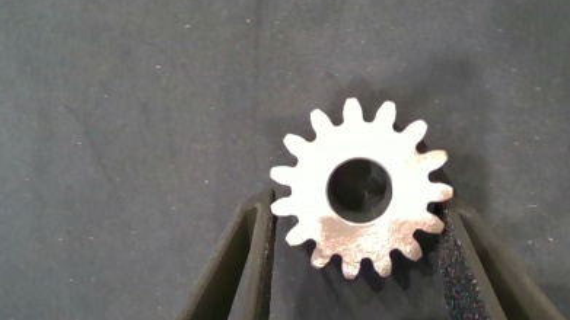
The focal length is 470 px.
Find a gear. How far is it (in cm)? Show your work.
Location: (359, 140)
Opposite edges: (292, 189), (451, 189)
Size in pixels = 451 - 292 = 159 px
Real size ≈ 3.9 cm
Depth = focal length × real size / size in pixels = 470 × 3.9 / 159 = 11.5 cm
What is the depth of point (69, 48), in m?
0.132
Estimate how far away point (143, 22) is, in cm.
12.9
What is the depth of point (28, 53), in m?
0.133
